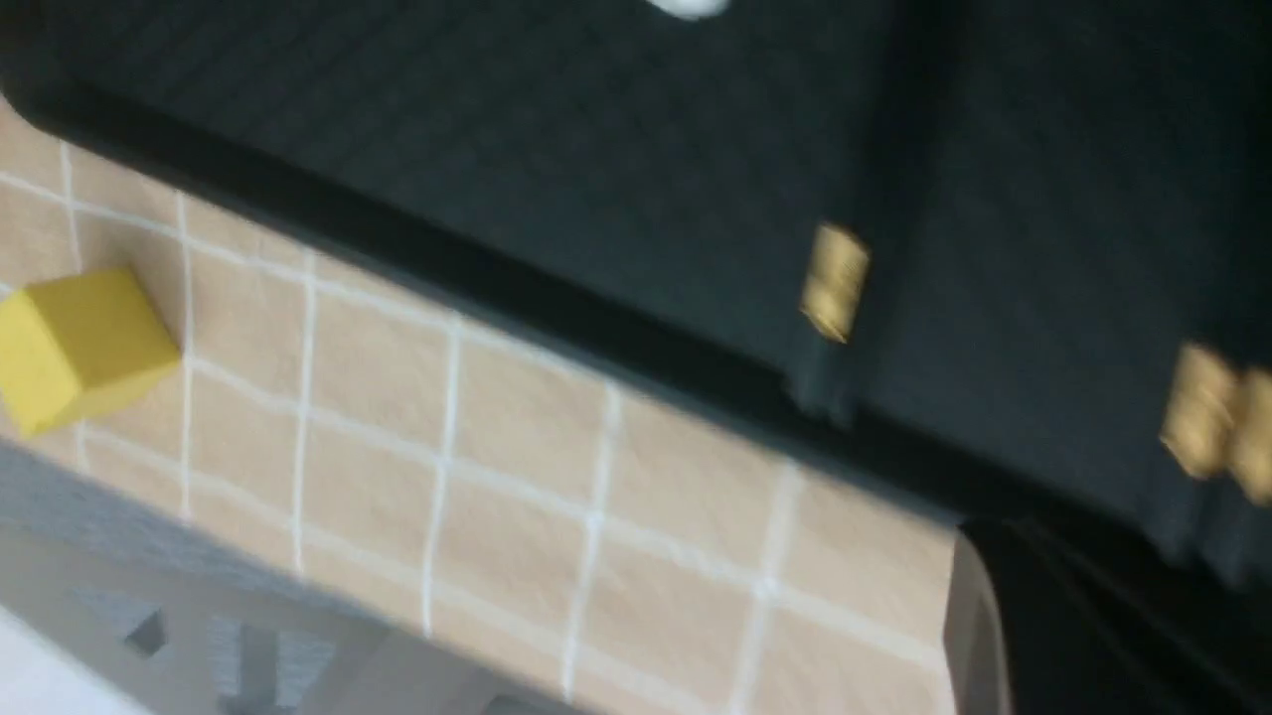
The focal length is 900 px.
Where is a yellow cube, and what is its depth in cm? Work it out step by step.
Pixel: (90, 349)
Edges: (59, 278), (102, 414)
Apparent size = √((102 − 59)² + (414 − 278)²) = 143 px
Real size ≈ 4.2 cm
Depth = focal length × real size ÷ apparent size = 900 × 4.2 ÷ 143 = 26.4 cm
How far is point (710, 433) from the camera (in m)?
0.21
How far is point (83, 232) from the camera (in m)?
0.28
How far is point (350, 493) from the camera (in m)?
0.26
